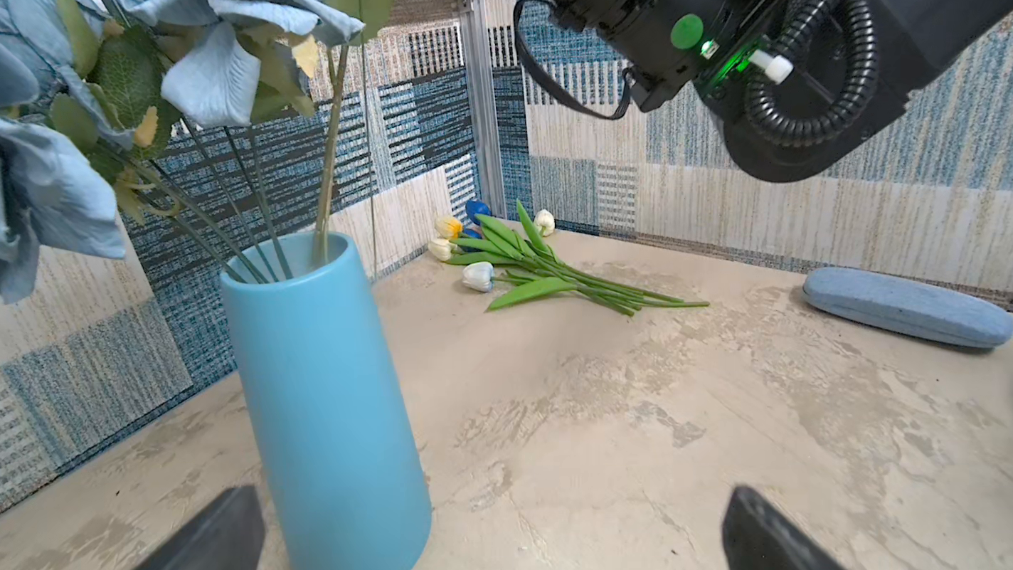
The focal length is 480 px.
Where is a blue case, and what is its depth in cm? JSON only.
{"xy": [890, 302], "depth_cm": 47.2}
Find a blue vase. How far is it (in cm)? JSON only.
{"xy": [311, 353], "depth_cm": 25.1}
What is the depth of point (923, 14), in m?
0.203
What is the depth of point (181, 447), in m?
0.459
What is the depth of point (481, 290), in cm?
65.3
